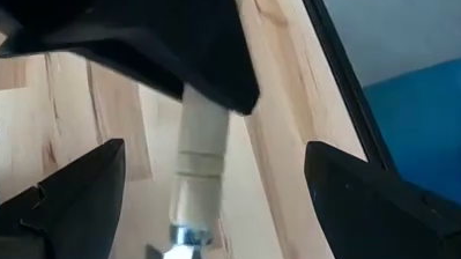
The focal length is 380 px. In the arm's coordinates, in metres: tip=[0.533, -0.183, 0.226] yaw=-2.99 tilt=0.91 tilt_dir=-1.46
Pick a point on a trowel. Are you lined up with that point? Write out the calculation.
Trowel: pixel (195, 175)
Spot straight below the gripper: (208, 184)
Gap right in the picture ≈ -0.005 m
Gap up in the picture ≈ 0.003 m
Picture right, in the arm's axes = (cos(yaw), sin(yaw)) = (cos(-2.99), sin(-2.99)) = (-0.989, -0.151)
Picture up, in the arm's axes = (-sin(yaw), cos(yaw)) = (0.151, -0.989)
Move = gap right · picture right + gap up · picture up = -0.005 · (-0.989, -0.151) + 0.003 · (0.151, -0.989) = (0.005, -0.002) m
Target = tip + move = (0.533, -0.183) + (0.005, -0.002) = (0.538, -0.185) m
Distance to move = √(0.005² + (-0.002)²) = 0.005 m
Lined up (within 0.02 m)? 0.005 < 0.02, so yes
